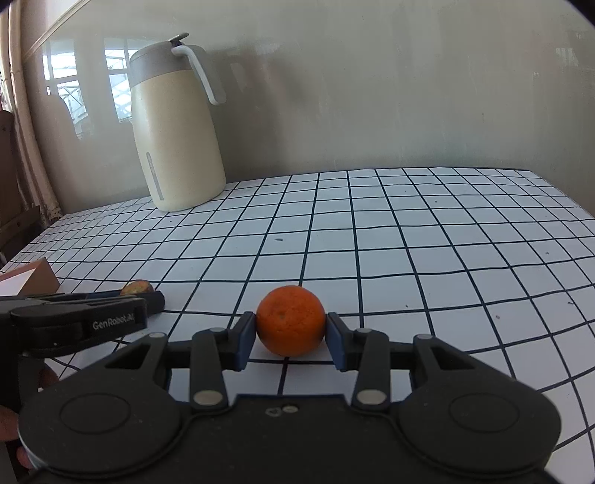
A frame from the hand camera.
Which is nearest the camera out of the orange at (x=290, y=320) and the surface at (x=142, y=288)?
orange at (x=290, y=320)
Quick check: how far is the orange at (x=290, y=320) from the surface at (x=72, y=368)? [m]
0.20
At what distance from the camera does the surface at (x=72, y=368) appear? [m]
0.16
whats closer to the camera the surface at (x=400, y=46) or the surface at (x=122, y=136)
surface at (x=400, y=46)
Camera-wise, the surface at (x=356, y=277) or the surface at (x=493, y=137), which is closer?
surface at (x=356, y=277)
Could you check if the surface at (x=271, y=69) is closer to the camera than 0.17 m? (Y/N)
N.
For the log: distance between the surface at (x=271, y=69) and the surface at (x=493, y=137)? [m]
0.42
